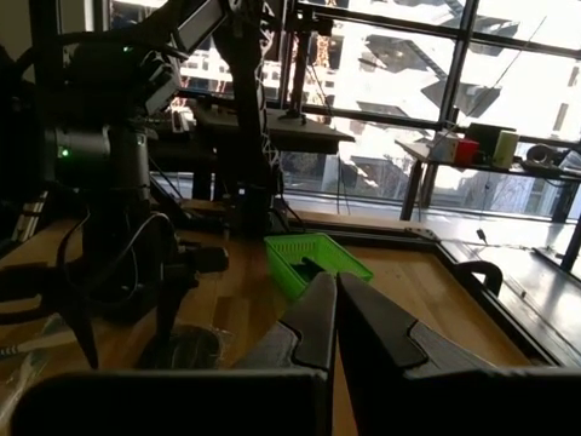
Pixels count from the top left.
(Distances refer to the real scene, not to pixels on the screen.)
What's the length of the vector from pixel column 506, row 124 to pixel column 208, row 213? roughly 3.61 m
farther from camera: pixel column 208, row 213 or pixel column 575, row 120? pixel column 575, row 120
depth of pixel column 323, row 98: roughly 3.44 m
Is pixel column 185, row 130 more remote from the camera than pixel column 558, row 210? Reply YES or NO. NO
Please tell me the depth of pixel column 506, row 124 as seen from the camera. roughly 3.54 m
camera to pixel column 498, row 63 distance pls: roughly 3.39 m
